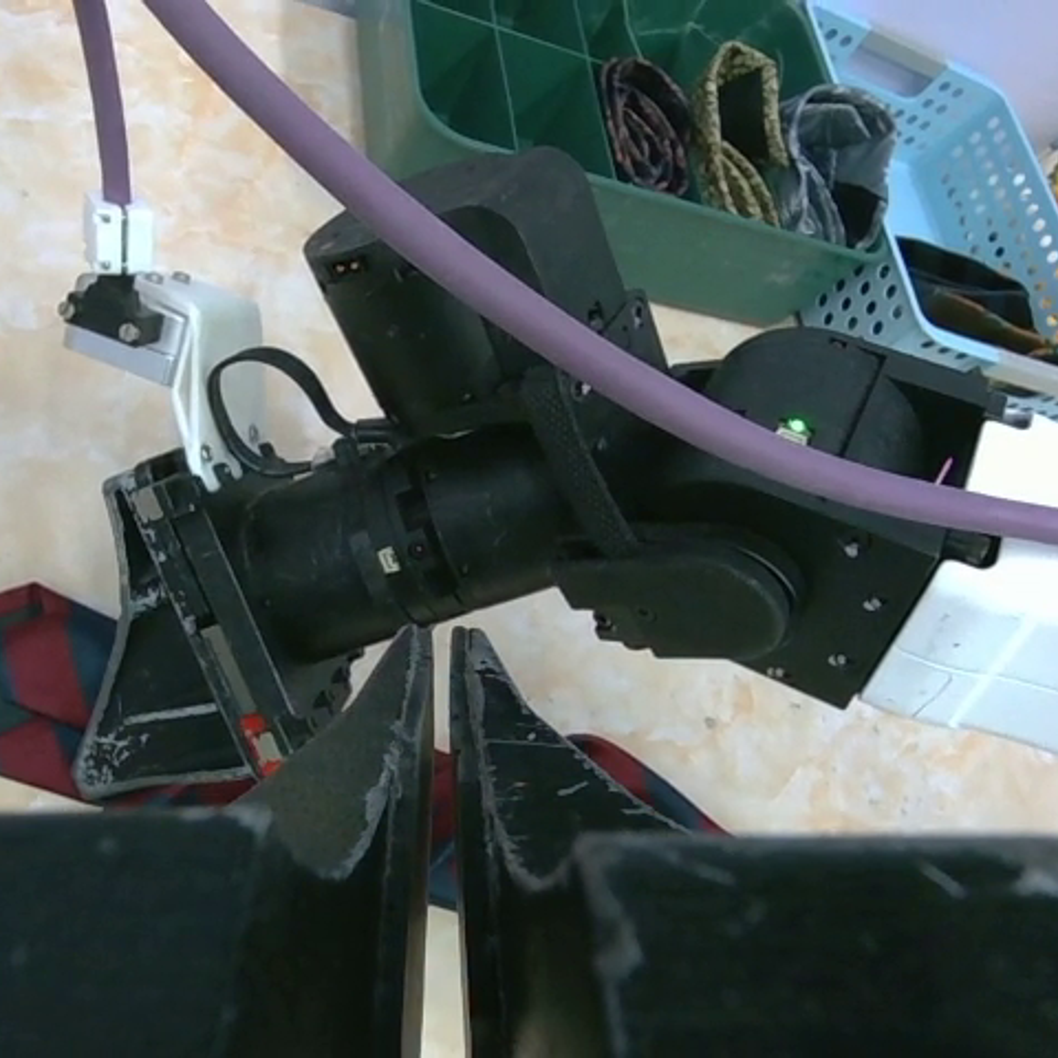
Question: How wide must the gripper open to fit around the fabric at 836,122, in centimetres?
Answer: 5.9

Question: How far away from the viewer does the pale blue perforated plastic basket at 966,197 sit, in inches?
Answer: 29.0

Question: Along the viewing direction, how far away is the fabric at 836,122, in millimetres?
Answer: 565

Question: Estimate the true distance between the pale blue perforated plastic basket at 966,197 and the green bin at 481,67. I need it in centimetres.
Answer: 44.4

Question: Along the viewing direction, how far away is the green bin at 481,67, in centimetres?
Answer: 51.8

